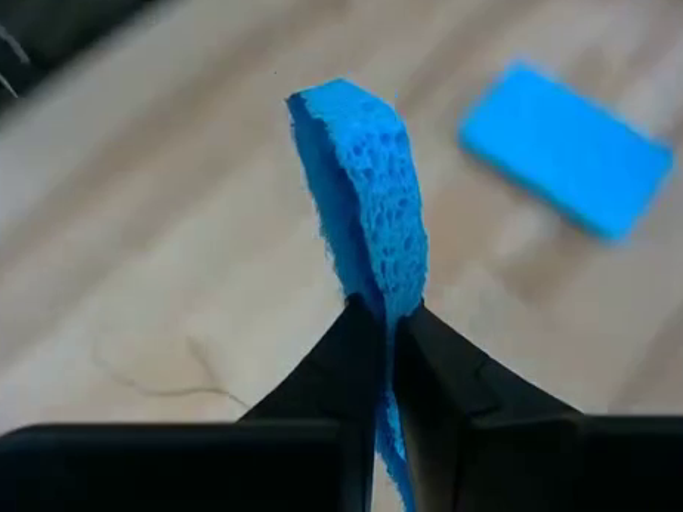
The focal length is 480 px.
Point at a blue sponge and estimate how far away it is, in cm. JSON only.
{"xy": [552, 141], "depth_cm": 26.7}
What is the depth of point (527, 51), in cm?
31.1
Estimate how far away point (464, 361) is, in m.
0.073
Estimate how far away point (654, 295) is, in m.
0.252
